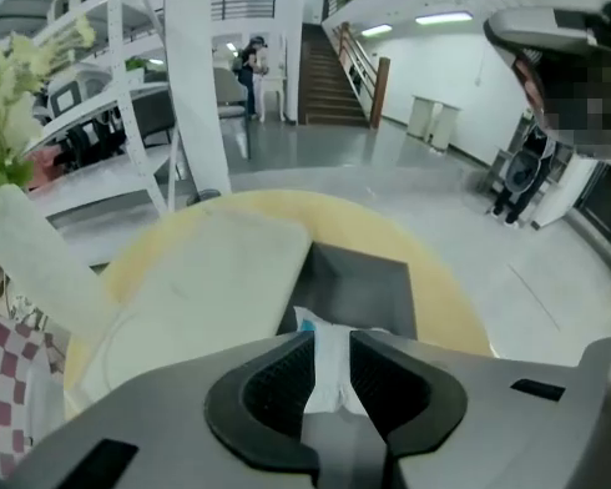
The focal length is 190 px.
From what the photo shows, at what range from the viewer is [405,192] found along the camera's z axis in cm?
189.2

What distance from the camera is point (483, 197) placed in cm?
197.1

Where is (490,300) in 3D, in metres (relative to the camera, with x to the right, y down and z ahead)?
(1.319, 0.417, 0.966)

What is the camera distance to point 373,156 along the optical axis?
1.860 metres

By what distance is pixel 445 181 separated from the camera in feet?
6.294

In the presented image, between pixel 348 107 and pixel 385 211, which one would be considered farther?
pixel 348 107

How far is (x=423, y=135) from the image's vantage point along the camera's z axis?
9.163ft

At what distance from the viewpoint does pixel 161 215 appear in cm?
88.2

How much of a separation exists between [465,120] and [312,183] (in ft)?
10.054

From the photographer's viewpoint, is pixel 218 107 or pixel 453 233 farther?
pixel 453 233

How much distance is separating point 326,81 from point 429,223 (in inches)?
138.96

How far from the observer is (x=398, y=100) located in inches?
137.40

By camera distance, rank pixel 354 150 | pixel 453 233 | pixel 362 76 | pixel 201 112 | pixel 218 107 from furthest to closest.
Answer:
1. pixel 362 76
2. pixel 354 150
3. pixel 453 233
4. pixel 218 107
5. pixel 201 112

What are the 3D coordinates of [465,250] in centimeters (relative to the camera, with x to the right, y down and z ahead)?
(138.5, 5.6, 131.0)

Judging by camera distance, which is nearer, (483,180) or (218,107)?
(218,107)

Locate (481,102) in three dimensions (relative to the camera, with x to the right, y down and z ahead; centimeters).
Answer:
(269.0, -223.8, 175.8)

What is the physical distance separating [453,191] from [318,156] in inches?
73.43

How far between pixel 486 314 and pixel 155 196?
6.852 ft

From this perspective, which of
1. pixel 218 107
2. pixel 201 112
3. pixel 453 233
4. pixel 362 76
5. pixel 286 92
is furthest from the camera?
pixel 362 76

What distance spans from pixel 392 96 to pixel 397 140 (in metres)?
2.412

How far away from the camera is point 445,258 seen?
1.260 metres

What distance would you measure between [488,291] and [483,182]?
2102 millimetres

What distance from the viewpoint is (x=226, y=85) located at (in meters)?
1.142
